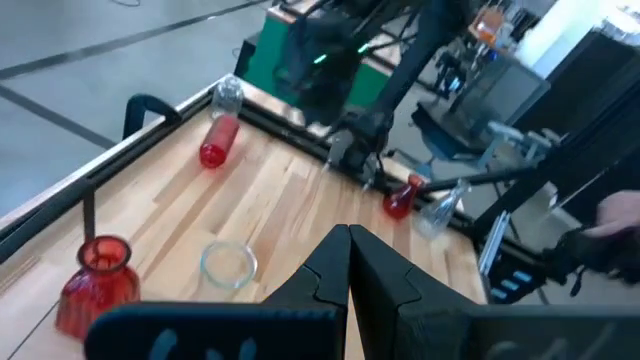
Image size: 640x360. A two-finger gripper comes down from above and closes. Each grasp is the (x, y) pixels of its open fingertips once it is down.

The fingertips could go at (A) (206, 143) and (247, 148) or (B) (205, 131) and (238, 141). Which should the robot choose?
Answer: B

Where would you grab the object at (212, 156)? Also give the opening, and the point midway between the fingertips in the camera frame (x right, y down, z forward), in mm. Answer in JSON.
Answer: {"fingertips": [[206, 126], [241, 136]], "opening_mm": 73, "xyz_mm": [-206, -107, 681]}

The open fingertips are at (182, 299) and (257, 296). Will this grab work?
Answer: Yes

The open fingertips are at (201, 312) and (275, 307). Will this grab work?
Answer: No

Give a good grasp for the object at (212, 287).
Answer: [[184, 267], [256, 294]]

